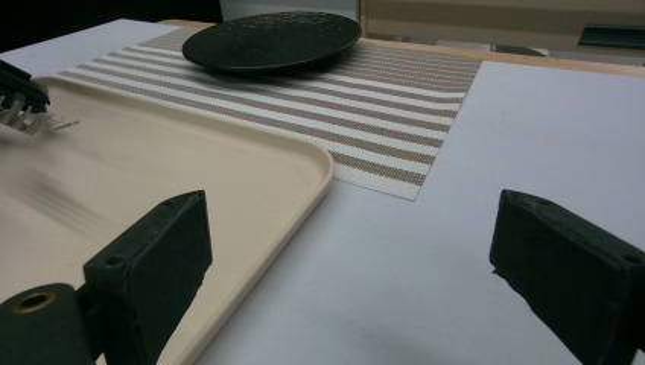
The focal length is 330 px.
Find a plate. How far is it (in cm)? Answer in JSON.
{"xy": [270, 37], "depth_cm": 42.3}
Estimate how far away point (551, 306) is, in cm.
7.8
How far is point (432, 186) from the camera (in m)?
0.204
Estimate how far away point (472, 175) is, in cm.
20.9
